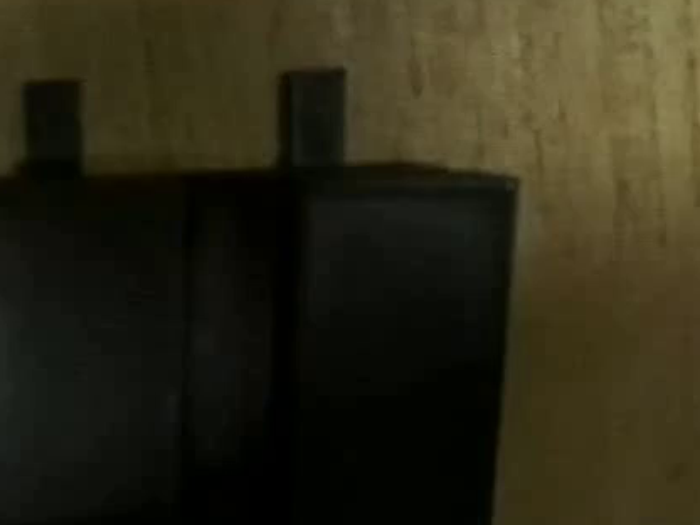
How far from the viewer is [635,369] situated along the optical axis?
19.0 centimetres

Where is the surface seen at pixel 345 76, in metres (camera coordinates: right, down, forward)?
(-0.001, -0.025, 0.173)

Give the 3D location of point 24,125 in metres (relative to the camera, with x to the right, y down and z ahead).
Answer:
(-0.044, -0.019, 0.165)

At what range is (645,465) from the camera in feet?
0.63

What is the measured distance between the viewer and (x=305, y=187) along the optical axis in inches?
6.04

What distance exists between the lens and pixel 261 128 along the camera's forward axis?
17.2cm

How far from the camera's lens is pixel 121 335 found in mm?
155

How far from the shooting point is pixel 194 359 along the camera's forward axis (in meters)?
0.16

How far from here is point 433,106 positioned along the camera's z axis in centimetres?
17.7

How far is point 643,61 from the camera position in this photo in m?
0.18

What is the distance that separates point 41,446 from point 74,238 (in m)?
0.03

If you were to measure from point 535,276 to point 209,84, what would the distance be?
5.3 cm

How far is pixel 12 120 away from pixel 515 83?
0.223ft

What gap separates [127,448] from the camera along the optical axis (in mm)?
157

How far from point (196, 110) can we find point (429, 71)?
0.03 metres

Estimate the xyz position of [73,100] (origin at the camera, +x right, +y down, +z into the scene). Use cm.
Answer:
(-3.7, -2.2, 16.5)

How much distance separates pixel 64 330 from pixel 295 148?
0.135 ft
